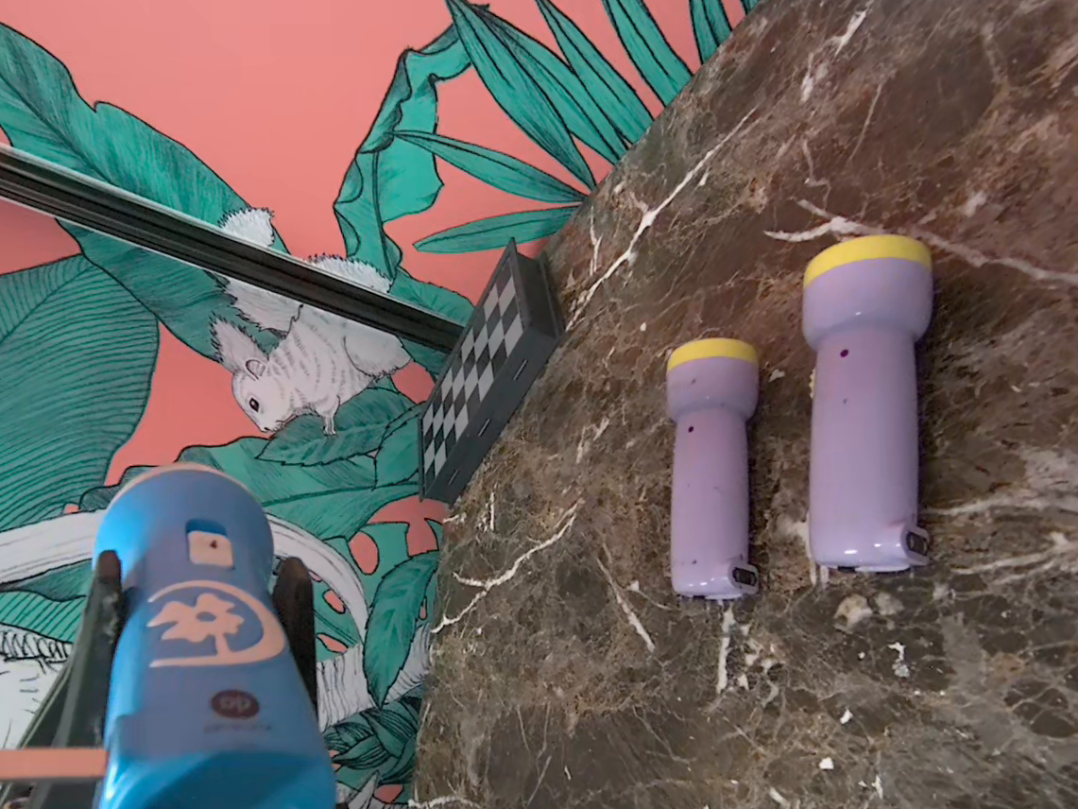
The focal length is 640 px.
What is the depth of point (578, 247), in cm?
56.8
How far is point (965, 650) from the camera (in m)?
0.225
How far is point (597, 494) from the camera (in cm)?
45.6
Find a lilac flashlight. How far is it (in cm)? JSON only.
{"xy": [870, 276], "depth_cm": 24.7}
